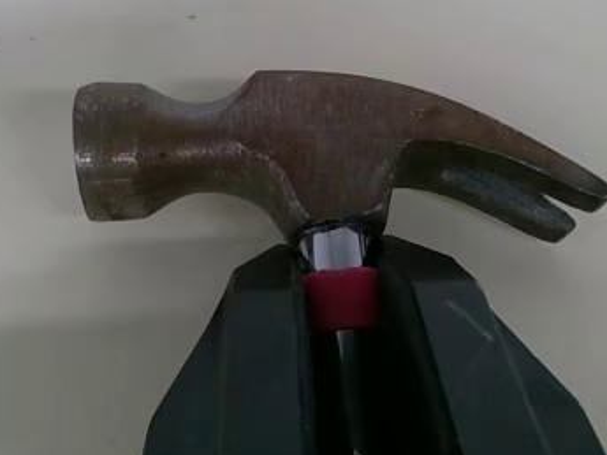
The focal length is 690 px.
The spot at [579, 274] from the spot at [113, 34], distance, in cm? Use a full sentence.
The straight-line distance between the spot at [579, 274] and the spot at [113, 34] is 8.7 cm.
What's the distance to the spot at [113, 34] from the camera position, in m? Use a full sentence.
The spot at [113, 34] has a depth from the camera of 0.121 m.
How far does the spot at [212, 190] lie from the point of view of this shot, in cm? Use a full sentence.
Looking through the camera, the spot at [212, 190] is about 9.8 cm away.
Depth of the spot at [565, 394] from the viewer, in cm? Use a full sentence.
The camera sees the spot at [565, 394] at a depth of 6.7 cm.
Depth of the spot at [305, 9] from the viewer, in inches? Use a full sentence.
Looking through the camera, the spot at [305, 9] is about 5.0 in away.
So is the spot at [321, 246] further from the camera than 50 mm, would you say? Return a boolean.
True
